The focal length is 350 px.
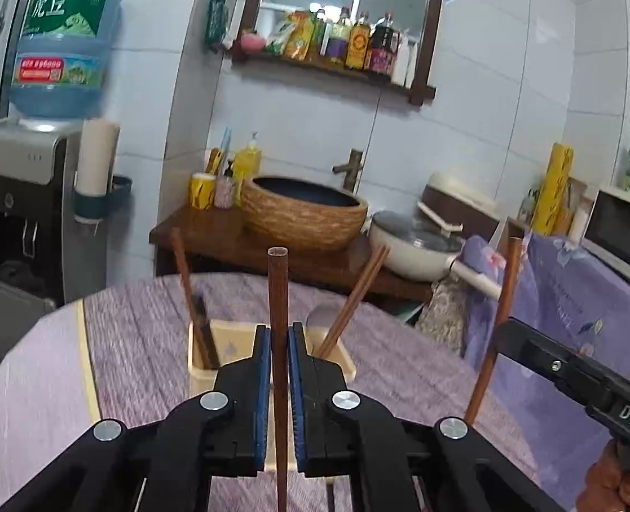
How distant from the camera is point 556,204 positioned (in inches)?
43.00

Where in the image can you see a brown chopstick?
(278,294)

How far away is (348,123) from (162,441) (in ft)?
4.120

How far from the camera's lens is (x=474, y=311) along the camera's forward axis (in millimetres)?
886

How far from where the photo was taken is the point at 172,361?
1.441 feet

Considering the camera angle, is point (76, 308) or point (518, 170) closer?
point (76, 308)

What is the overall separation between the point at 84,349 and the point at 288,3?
1.248m

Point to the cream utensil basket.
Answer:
(201, 368)

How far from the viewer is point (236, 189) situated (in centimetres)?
114.8

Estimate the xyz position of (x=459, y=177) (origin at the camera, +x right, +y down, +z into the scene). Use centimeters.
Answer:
(58.6, -30.5, 127.9)

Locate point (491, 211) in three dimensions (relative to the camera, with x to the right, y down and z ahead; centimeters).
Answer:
(63.4, -15.3, 111.6)

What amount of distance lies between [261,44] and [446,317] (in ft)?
3.431

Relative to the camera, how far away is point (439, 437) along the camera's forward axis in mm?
67

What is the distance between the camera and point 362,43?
1009 millimetres

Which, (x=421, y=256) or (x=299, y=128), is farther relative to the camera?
(x=299, y=128)

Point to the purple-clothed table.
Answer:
(418, 374)

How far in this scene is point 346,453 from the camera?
0.221 ft

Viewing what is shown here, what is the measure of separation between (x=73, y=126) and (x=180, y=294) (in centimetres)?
48.2

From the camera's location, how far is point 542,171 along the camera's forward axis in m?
1.275

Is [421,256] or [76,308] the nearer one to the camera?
[76,308]
